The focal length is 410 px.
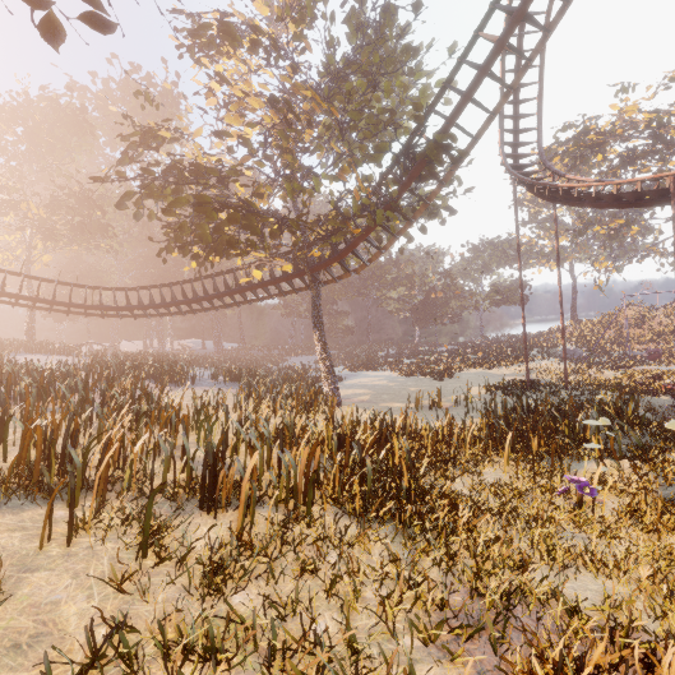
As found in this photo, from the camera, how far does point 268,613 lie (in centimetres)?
398

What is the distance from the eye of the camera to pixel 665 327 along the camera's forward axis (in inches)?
1814

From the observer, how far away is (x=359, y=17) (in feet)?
58.4

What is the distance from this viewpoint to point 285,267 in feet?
64.1

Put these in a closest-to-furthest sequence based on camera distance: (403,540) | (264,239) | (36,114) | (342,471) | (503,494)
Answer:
1. (403,540)
2. (342,471)
3. (503,494)
4. (264,239)
5. (36,114)

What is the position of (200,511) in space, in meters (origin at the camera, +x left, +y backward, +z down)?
(2.18, -6.28, 2.75)

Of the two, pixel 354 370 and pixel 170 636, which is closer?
pixel 170 636

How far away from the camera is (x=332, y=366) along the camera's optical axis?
21.0 m

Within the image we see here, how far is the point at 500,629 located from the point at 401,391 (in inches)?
903

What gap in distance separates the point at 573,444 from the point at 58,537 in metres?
13.3

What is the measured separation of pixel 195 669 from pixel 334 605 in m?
1.62

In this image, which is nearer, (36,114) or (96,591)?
(96,591)

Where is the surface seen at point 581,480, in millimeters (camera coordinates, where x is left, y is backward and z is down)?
(-4972, -8666, 2949)

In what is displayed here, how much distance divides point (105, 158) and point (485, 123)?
59289mm

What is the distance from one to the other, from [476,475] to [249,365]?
34505 mm

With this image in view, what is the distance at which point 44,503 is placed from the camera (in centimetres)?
584

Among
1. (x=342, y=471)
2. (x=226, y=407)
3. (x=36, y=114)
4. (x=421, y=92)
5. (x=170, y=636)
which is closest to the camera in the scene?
(x=170, y=636)

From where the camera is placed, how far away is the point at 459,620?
418 cm

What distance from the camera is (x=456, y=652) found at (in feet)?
11.4

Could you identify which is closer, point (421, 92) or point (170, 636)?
point (170, 636)

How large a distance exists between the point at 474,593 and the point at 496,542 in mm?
1952

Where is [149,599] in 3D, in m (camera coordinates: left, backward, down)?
(1.91, -3.97, 2.65)

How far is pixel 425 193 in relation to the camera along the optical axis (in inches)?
806
